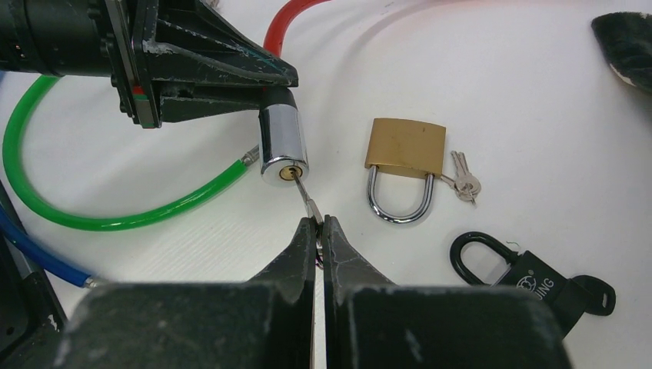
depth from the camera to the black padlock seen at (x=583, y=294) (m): 0.221
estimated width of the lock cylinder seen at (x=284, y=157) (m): 0.022
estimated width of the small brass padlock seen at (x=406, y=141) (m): 0.063
